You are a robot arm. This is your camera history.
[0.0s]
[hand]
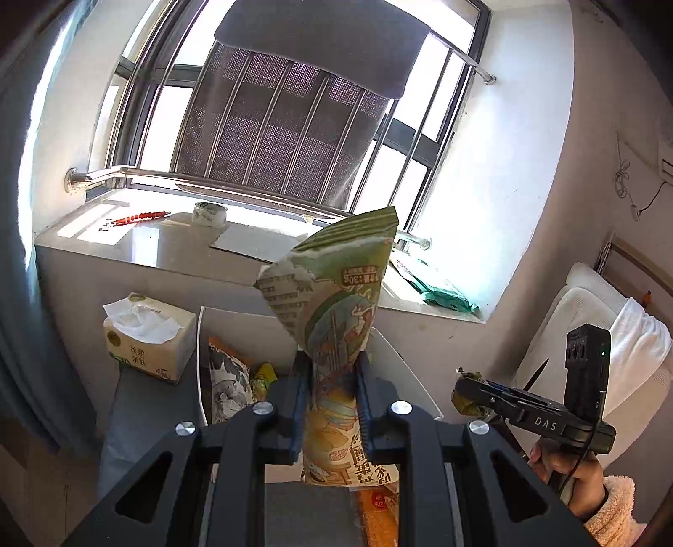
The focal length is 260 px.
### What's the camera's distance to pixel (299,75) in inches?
From where the picture was taken, pixel (299,75) is about 23 inches away.

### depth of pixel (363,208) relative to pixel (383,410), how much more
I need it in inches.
Pixel (363,208) sits deeper in the scene than pixel (383,410), by 32 inches.

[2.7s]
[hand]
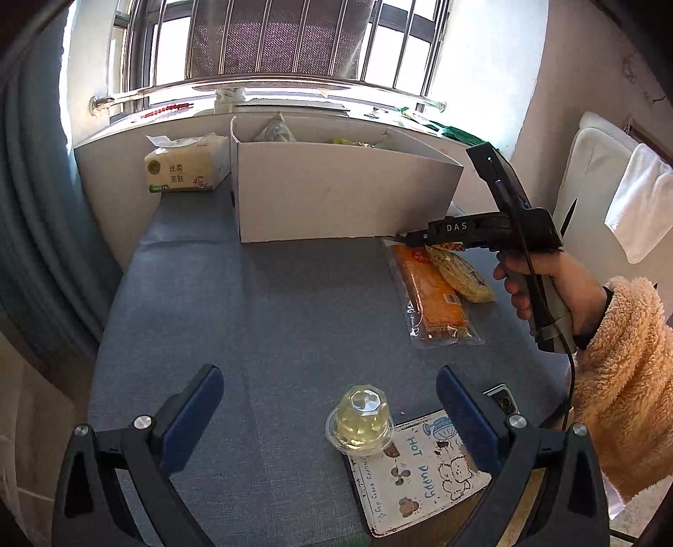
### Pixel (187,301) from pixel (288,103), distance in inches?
Straight-line distance, pixel (187,301) to pixel (288,103): 24 inches.

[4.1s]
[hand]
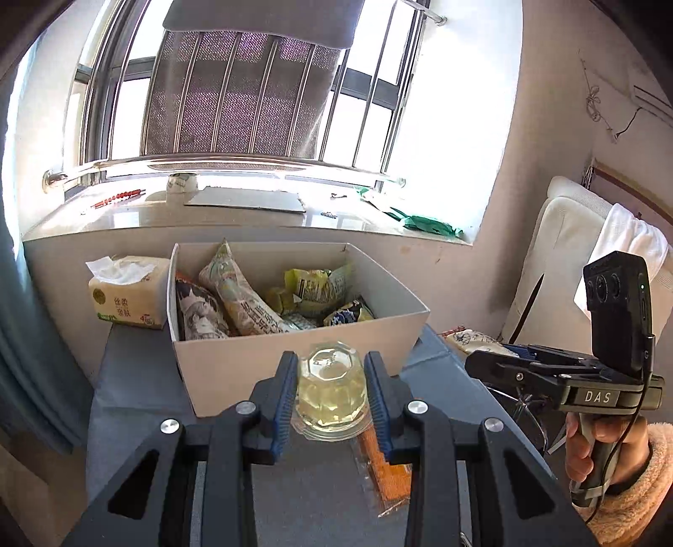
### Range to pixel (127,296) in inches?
The camera sees pixel (127,296) at a depth of 11 inches.

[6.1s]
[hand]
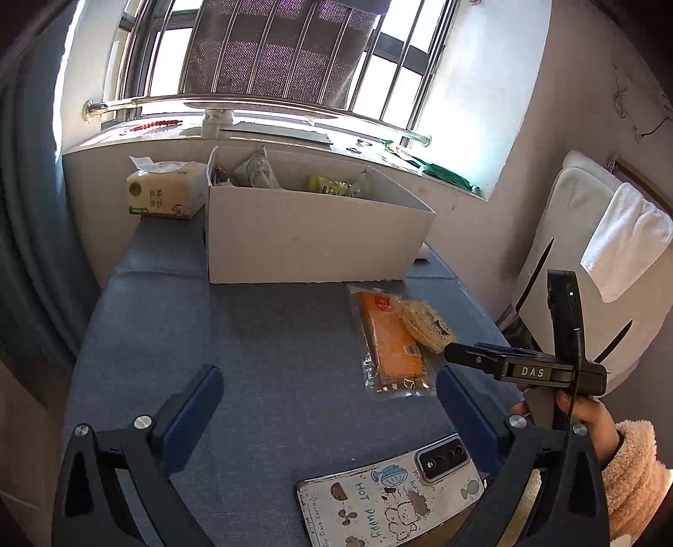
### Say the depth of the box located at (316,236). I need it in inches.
By my estimate, the box located at (316,236) is 11 inches from the camera.

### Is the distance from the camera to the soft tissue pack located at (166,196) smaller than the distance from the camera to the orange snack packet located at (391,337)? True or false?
false

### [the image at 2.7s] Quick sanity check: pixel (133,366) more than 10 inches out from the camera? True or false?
false

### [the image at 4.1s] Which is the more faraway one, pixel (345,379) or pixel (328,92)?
Seen from the camera, of pixel (345,379) and pixel (328,92) the further one is pixel (328,92).

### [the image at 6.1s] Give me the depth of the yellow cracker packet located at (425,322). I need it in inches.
By my estimate, the yellow cracker packet located at (425,322) is 11 inches from the camera.

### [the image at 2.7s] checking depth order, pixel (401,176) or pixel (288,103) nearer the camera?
Looking at pixel (401,176) and pixel (288,103), what sits nearer the lens is pixel (401,176).

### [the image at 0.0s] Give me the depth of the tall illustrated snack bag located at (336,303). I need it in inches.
The depth of the tall illustrated snack bag located at (336,303) is 4 inches.

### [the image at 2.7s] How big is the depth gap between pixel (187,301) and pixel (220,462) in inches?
Pixel (187,301) is more remote from the camera than pixel (220,462) by 3 inches.

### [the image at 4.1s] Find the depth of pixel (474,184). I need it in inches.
The camera sees pixel (474,184) at a depth of 26 inches.

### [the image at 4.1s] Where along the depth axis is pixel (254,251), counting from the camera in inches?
Relative to the camera, pixel (254,251) sits at a depth of 15 inches.

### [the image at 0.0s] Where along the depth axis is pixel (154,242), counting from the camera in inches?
The distance from the camera to pixel (154,242) is 17 inches.

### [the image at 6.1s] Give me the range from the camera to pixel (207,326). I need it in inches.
Pixel (207,326) lies at roughly 9 inches from the camera.

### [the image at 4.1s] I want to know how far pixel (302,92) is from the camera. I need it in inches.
Looking through the camera, pixel (302,92) is about 26 inches away.

